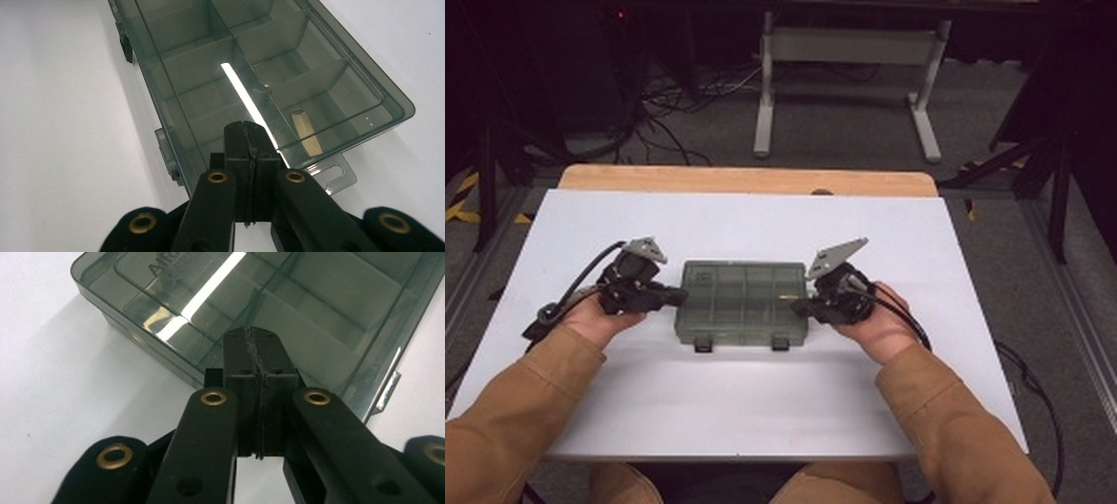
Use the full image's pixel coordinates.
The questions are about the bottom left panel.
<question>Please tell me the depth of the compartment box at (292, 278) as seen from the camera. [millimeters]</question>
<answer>It's about 178 millimeters away.</answer>
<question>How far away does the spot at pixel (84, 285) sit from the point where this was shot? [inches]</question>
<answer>Estimated at 4.7 inches.</answer>
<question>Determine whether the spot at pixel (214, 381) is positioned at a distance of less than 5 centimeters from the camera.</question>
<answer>No.</answer>
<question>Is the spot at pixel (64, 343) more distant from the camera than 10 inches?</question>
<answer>No.</answer>
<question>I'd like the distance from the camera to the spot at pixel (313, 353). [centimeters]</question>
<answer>About 12.6 centimeters from the camera.</answer>
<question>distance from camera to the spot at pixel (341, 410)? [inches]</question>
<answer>It's 2.9 inches away.</answer>
